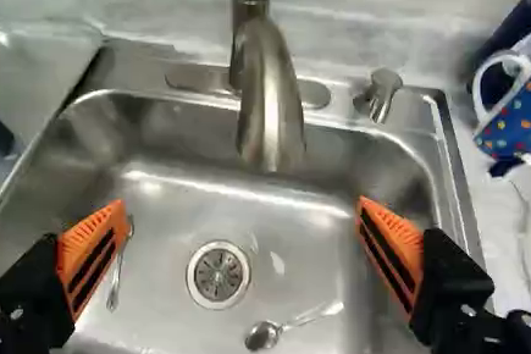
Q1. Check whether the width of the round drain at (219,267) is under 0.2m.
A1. Yes.

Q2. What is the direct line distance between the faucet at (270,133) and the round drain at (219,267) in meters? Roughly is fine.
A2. 0.40

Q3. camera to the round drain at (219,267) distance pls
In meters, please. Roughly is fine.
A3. 0.52

